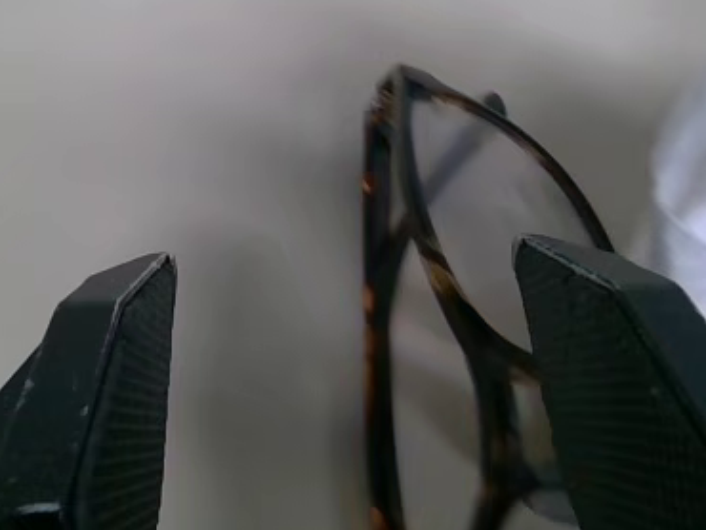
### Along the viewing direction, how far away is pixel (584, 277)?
~0.085 metres

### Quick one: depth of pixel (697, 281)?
~0.116 metres

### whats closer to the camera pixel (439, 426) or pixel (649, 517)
pixel (649, 517)

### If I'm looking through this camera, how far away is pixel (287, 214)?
~0.148 metres

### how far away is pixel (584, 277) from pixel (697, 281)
~0.040 metres

